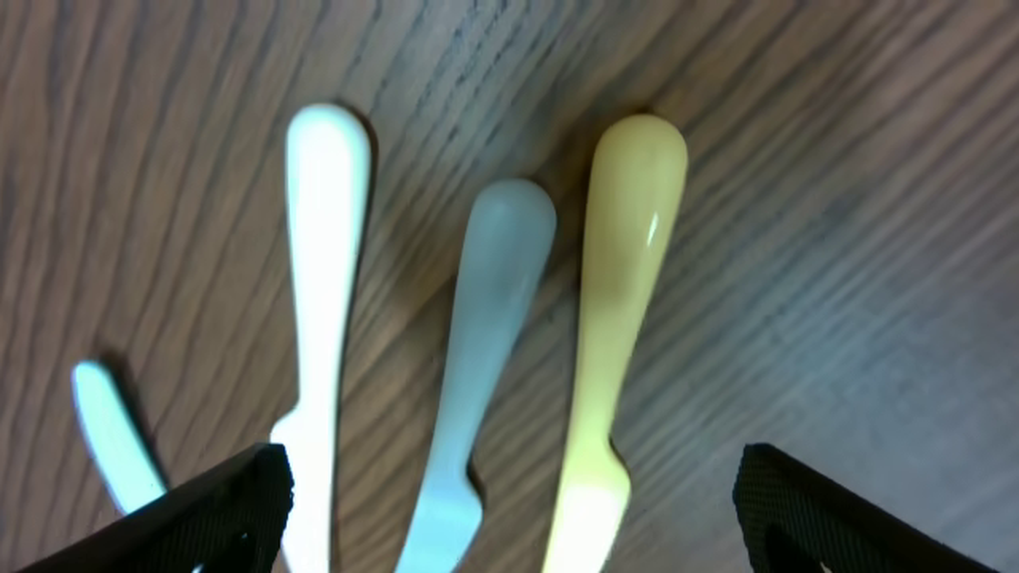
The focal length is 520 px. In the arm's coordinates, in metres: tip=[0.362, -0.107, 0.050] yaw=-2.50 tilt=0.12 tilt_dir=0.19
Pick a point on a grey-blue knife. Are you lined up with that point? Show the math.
Grey-blue knife: pixel (497, 320)
Where the gripper would land: (527, 331)
Gap right in the image ~ -0.008 m
Gap up in the image ~ 0.005 m
Image right, in the arm's axes = (cos(yaw), sin(yaw)) = (cos(-2.50), sin(-2.50)) = (-0.801, -0.598)
Image up, in the arm's axes = (-sin(yaw), cos(yaw)) = (0.598, -0.801)
Move = gap right * image right + gap up * image up = -0.008 * (-0.801, -0.598) + 0.005 * (0.598, -0.801) = (0.009, 0.001) m
Target = tip + move = (0.362, -0.107) + (0.009, 0.001) = (0.371, -0.106) m
Length of the move = sqrt(0.009**2 + 0.001**2) = 0.009 m
Lined up (within 0.02 m)? 0.009 < 0.02, so yes
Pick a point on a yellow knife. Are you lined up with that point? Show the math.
Yellow knife: pixel (629, 287)
Where the gripper would land: (527, 331)
Gap right in the image ~ 0.027 m
Gap up in the image ~ 0.017 m
Image right, in the arm's axes = (cos(yaw), sin(yaw)) = (cos(-2.50), sin(-2.50)) = (-0.801, -0.598)
Image up, in the arm's axes = (-sin(yaw), cos(yaw)) = (0.598, -0.801)
Move = gap right * image right + gap up * image up = 0.027 * (-0.801, -0.598) + 0.017 * (0.598, -0.801) = (-0.011, -0.030) m
Target = tip + move = (0.362, -0.107) + (-0.011, -0.030) = (0.351, -0.137) m
Length of the move = sqrt((-0.011)**2 + (-0.030)**2) = 0.032 m
Lined up (within 0.02 m)? 0.032 >= 0.02, so no
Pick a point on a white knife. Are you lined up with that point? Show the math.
White knife: pixel (327, 239)
Where the gripper would land: (527, 331)
Gap right in the image ~ -0.055 m
Gap up in the image ~ 0.026 m
Image right, in the arm's axes = (cos(yaw), sin(yaw)) = (cos(-2.50), sin(-2.50)) = (-0.801, -0.598)
Image up, in the arm's axes = (-sin(yaw), cos(yaw)) = (0.598, -0.801)
Move = gap right * image right + gap up * image up = -0.055 * (-0.801, -0.598) + 0.026 * (0.598, -0.801) = (0.060, 0.012) m
Target = tip + move = (0.362, -0.107) + (0.060, 0.012) = (0.422, -0.095) m
Length of the move = sqrt(0.060**2 + 0.012**2) = 0.061 m
Lined up (within 0.02 m)? 0.061 >= 0.02, so no
